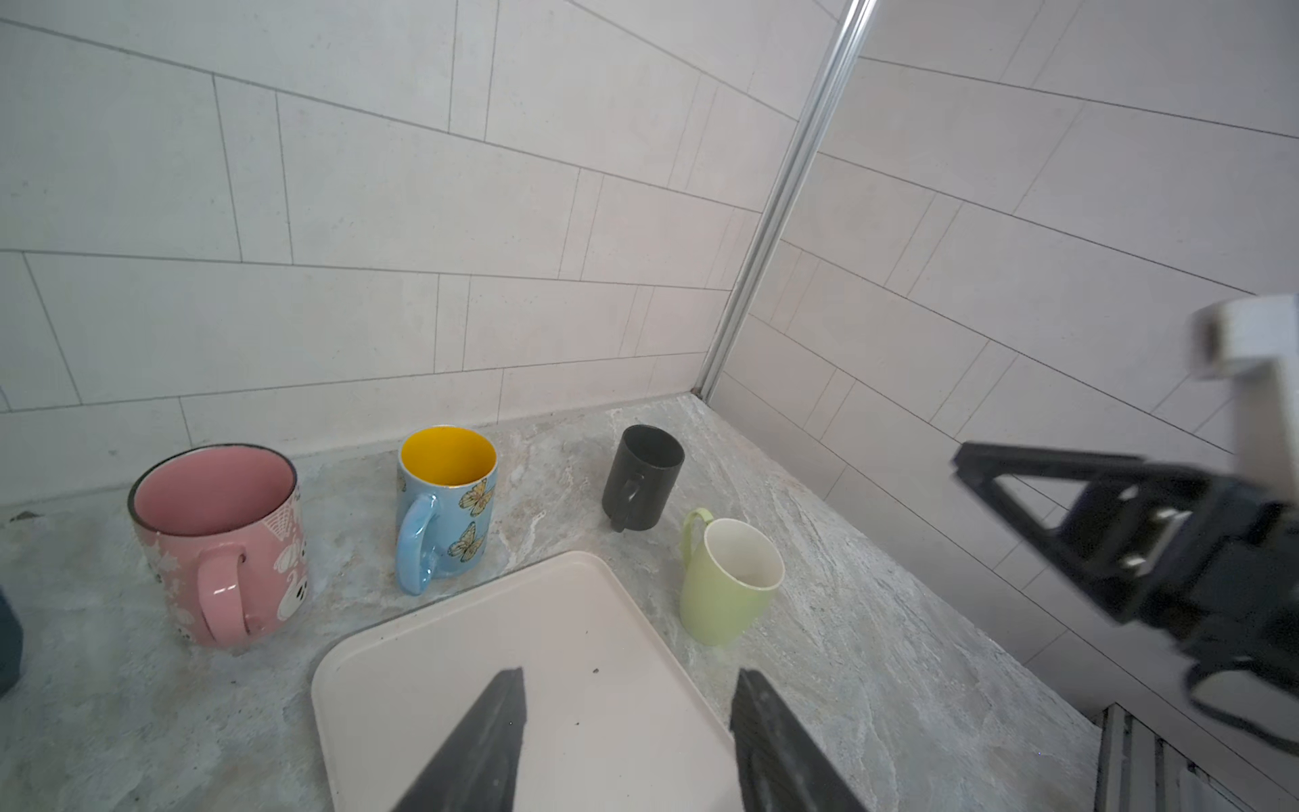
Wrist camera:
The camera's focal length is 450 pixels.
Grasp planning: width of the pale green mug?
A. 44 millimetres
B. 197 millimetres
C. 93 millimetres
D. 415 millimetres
C. 93 millimetres
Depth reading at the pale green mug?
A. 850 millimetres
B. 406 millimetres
B. 406 millimetres
